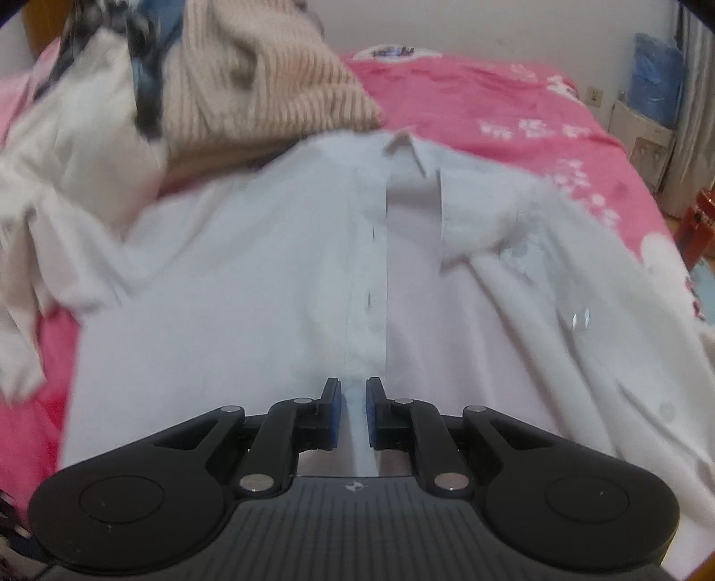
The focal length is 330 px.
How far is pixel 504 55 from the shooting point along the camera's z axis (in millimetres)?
1022

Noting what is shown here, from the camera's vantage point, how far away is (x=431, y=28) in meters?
1.01

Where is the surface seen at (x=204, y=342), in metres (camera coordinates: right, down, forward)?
(-0.089, 0.020, 0.184)

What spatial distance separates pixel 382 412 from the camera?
9.5 cm

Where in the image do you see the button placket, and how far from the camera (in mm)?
(369, 309), 180 mm

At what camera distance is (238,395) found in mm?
161

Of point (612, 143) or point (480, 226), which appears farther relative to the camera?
point (612, 143)

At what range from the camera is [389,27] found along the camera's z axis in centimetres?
104.3

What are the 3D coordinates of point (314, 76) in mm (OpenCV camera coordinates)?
(-44, -253, 302)

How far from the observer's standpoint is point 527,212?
196 mm

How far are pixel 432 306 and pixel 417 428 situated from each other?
0.10 meters

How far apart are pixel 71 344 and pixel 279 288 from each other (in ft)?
0.69

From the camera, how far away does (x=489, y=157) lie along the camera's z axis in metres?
0.30

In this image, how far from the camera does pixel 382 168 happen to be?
0.830ft

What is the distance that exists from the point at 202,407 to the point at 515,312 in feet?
0.55

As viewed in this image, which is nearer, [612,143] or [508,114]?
[612,143]

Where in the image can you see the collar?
[414, 154]

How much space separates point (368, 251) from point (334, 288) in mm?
35

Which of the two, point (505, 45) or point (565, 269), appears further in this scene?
point (505, 45)
